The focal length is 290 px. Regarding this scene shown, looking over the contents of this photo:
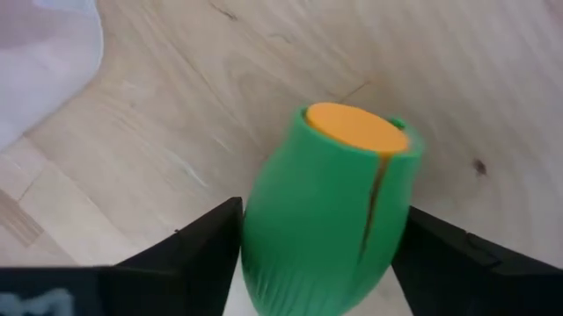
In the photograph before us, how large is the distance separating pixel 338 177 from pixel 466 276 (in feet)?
0.114

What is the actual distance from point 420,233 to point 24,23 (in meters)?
0.165

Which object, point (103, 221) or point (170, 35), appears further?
point (103, 221)

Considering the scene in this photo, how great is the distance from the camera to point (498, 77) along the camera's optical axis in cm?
8.4

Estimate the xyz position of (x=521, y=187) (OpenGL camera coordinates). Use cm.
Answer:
(7.9, -1.0, -9.4)

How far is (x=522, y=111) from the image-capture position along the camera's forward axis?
0.085 metres

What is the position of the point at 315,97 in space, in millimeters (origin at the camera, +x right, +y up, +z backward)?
(11, 21, -98)

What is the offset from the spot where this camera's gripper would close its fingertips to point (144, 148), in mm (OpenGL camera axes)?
(-71, 23, -14)

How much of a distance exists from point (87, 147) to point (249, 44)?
0.304 feet

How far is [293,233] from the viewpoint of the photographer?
7.2 centimetres

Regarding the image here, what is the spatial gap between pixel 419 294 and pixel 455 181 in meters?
0.042

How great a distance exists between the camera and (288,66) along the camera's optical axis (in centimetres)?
9.7

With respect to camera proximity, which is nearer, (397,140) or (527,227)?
(397,140)

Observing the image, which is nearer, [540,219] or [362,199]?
[362,199]

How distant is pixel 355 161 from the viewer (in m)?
0.063

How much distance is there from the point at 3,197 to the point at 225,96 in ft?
0.500

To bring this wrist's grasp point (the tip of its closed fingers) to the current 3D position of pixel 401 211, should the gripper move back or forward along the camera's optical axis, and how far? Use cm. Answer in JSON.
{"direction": "back", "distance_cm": 3.6}

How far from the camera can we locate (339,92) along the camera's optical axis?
96 millimetres

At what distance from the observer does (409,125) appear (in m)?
0.092

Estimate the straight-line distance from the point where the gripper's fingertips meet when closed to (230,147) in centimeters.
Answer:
3.9

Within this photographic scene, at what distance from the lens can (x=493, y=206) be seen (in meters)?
0.098

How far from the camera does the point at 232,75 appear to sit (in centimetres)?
10.2

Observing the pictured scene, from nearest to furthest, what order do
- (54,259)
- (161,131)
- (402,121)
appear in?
(402,121) < (161,131) < (54,259)

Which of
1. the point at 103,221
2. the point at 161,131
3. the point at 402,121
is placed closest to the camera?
the point at 402,121

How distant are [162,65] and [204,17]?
25 millimetres

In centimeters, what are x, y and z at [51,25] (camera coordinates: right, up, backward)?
(-9.2, 5.3, -11.1)

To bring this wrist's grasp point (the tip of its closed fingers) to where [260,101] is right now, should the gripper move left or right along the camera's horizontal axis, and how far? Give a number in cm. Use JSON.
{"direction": "left", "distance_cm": 1.9}
